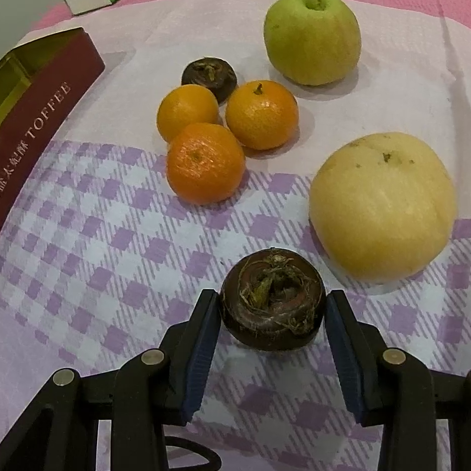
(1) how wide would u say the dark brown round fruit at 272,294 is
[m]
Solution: 0.039 metres
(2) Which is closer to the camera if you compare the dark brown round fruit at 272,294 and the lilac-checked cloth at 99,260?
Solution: The dark brown round fruit
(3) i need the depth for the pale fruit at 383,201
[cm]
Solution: 10.5 centimetres
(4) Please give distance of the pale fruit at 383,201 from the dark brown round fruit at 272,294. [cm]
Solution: 5.3 centimetres
